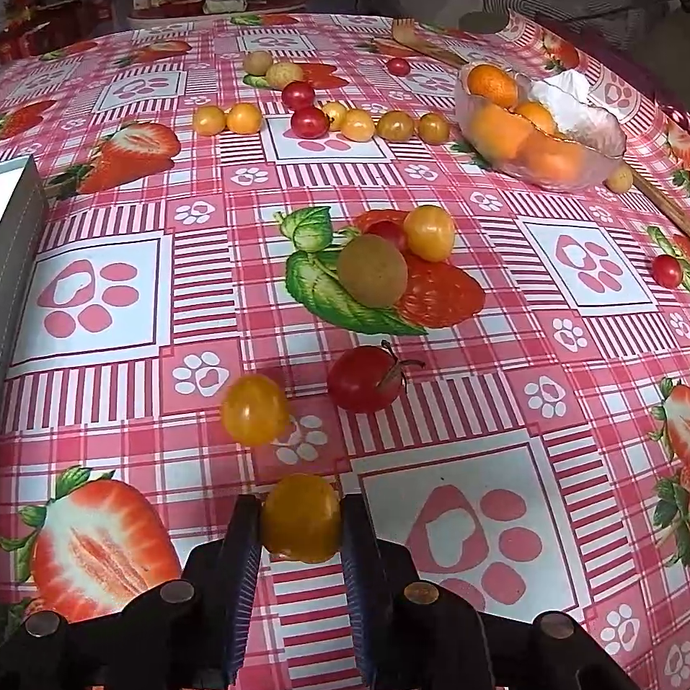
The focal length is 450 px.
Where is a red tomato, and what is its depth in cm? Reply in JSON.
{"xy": [366, 380], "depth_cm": 13.4}
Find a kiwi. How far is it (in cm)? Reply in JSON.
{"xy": [370, 266], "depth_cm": 15.4}
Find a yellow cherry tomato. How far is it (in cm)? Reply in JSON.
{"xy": [430, 233], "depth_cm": 17.3}
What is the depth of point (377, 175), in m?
0.221
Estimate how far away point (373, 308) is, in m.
0.165
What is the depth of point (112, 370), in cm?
15.1
